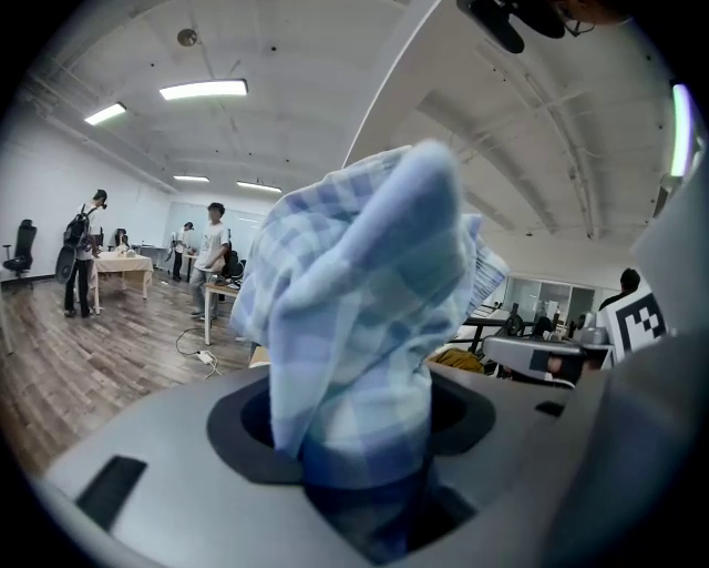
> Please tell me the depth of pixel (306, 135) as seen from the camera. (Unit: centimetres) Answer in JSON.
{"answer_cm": 261.7}
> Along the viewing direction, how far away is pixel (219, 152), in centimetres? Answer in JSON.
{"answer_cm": 296.0}
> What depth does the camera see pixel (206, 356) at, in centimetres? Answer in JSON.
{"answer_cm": 134.4}
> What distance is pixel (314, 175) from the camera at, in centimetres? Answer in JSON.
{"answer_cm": 418.7}
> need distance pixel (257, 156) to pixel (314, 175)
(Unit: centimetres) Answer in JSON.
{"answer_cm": 160.3}
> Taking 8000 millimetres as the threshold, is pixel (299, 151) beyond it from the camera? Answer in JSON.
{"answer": false}
